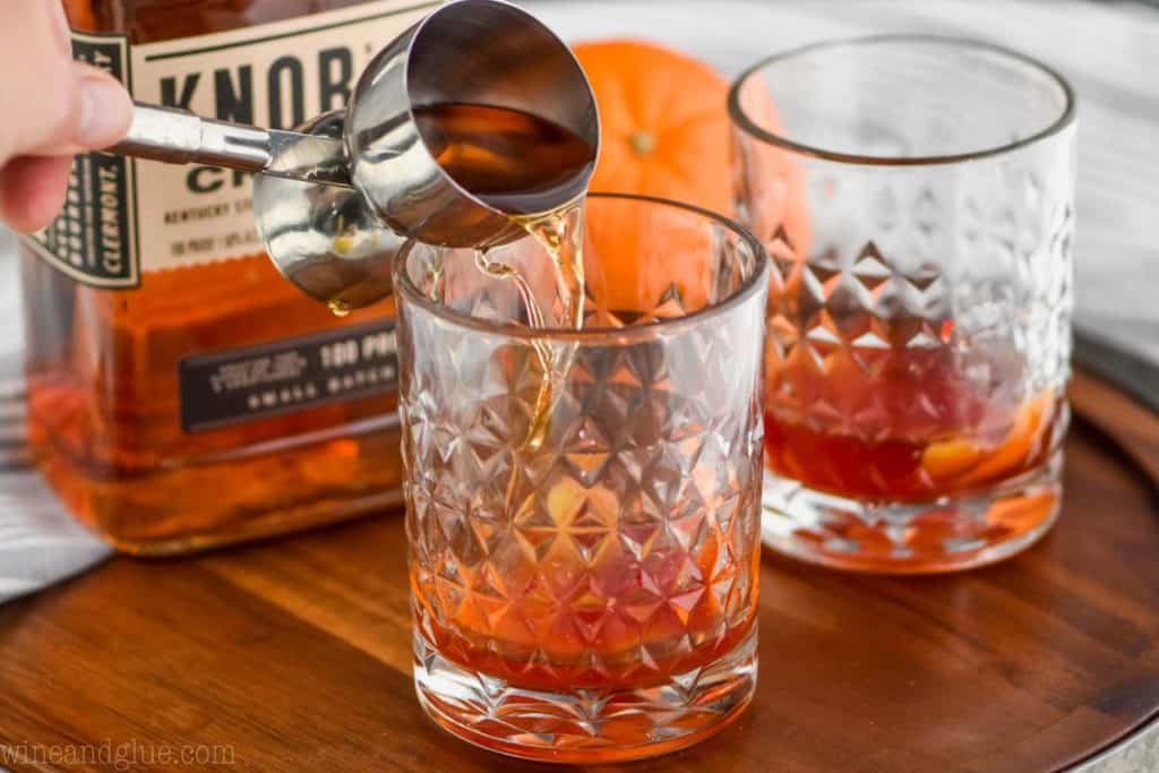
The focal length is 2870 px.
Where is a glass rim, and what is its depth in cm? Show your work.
Location: (606, 334)
Endpoints: (411, 302), (769, 272)
Size in pixels = √((769 − 411)² + (302 − 272)²) = 359 px
Physical size ≈ 7.7 cm
Depth = focal length × physical size ÷ size in pixels = 2870 × 7.7 ÷ 359 = 61.6 cm
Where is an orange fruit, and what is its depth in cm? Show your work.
Location: (663, 163)
Endpoints: (663, 48), (663, 315)
Size in pixels = 315 − 48 = 267 px
Physical size ≈ 7.4 cm
Depth = focal length × physical size ÷ size in pixels = 2870 × 7.4 ÷ 267 = 79.5 cm
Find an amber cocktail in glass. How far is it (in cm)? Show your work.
Location: (585, 487)
Endpoints: (572, 761), (599, 195)
Size in pixels = √((599 − 572)² + (761 − 195)²) = 567 px
Physical size ≈ 12.5 cm
Depth = focal length × physical size ÷ size in pixels = 2870 × 12.5 ÷ 567 = 63.3 cm
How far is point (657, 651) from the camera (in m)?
0.639
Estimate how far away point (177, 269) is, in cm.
72.1
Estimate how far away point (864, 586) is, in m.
0.725
